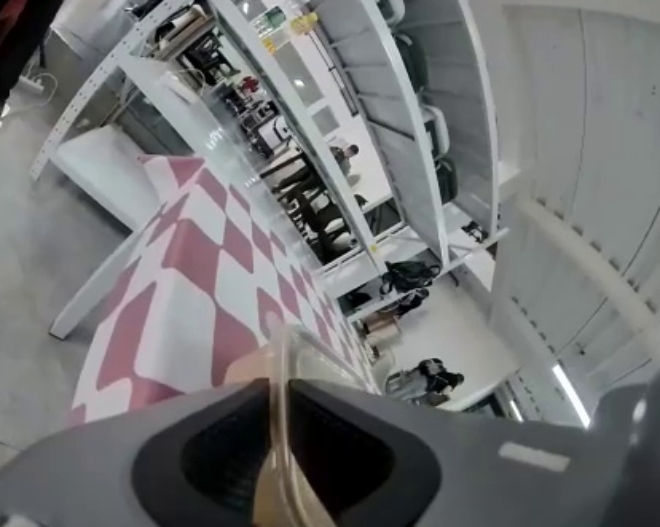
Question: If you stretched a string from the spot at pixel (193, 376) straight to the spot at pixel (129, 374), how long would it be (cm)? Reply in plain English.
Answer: The straight-line distance between the spot at pixel (193, 376) and the spot at pixel (129, 374) is 4.2 cm.

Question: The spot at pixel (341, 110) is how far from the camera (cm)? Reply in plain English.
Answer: The spot at pixel (341, 110) is at a depth of 737.1 cm.

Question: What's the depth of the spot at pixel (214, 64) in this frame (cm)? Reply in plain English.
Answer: In camera coordinates, the spot at pixel (214, 64) has a depth of 142.8 cm.

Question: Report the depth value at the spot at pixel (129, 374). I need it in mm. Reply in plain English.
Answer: The z-distance from the camera to the spot at pixel (129, 374) is 104 mm.

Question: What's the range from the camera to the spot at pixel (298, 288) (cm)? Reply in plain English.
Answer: The camera sees the spot at pixel (298, 288) at a depth of 50.7 cm.

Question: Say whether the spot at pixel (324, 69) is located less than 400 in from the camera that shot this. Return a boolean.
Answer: True

